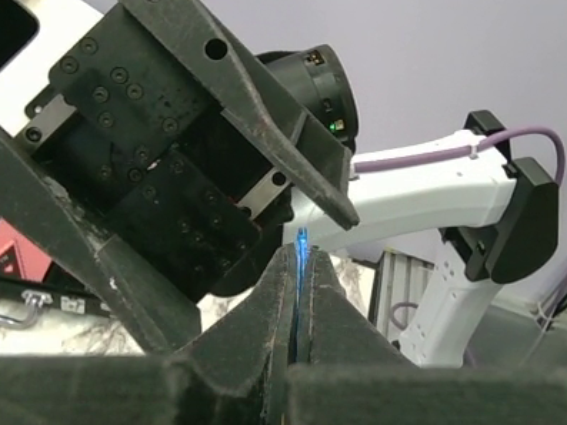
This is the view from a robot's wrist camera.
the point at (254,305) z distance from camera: 4 inches
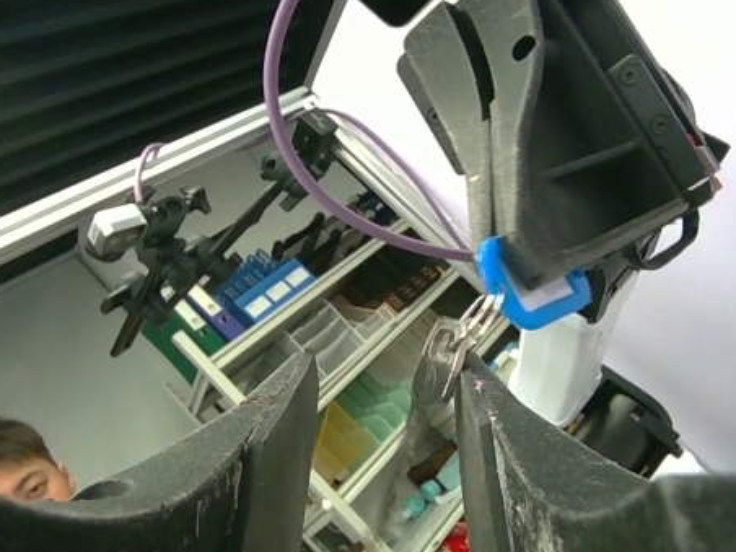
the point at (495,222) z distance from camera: 6 inches
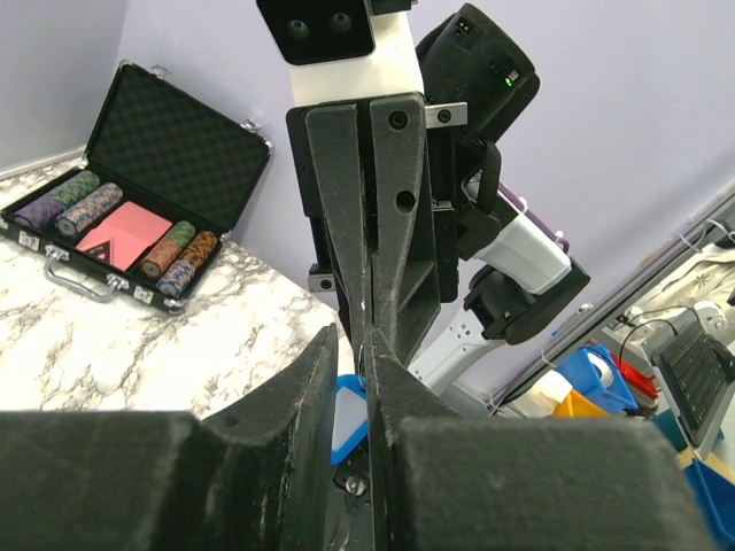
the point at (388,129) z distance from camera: 7 inches
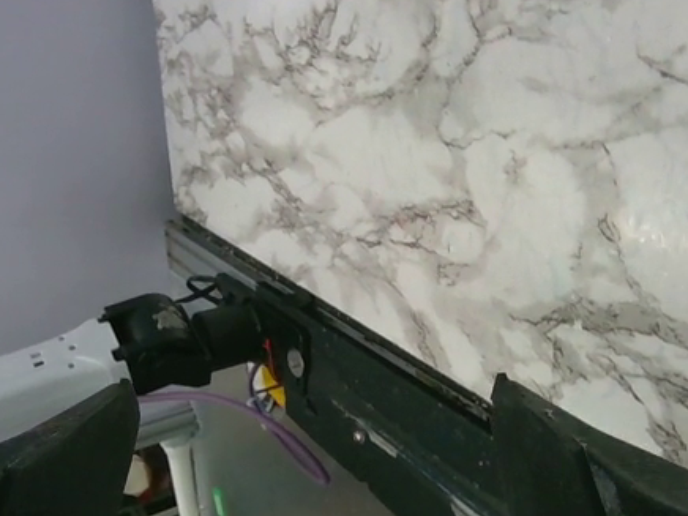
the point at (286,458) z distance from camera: 26 inches
